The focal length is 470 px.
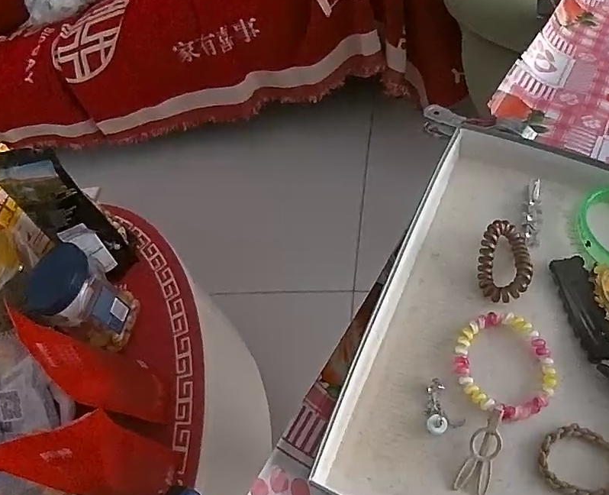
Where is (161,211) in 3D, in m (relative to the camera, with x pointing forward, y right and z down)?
(1.227, -0.384, -0.109)

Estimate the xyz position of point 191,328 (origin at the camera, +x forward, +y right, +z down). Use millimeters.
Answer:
(596, -148, 98)

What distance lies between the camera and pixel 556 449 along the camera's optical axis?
0.763ft

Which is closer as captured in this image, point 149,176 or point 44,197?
point 44,197

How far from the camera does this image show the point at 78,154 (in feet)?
4.871

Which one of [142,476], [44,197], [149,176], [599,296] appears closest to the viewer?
[599,296]

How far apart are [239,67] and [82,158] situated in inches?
27.38

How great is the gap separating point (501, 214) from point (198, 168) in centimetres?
104.8

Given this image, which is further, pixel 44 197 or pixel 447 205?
pixel 44 197

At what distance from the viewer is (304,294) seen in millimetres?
977

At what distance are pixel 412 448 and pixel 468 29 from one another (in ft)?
2.448

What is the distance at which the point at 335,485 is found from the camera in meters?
0.258

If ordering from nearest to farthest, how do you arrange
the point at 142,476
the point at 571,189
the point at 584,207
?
the point at 584,207
the point at 571,189
the point at 142,476

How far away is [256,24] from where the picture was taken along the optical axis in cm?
100.8

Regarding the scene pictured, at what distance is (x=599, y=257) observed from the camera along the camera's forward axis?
288 mm

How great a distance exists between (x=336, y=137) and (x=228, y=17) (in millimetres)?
417

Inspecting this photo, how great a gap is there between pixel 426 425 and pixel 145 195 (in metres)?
1.170

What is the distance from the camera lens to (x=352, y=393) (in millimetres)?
275

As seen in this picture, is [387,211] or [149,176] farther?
[149,176]

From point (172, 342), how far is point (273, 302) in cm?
41.4

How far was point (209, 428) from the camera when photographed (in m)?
0.533

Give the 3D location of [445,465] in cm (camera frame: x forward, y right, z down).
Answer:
(24.8, 8.2, 12.8)

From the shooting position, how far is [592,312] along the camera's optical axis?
0.882 ft
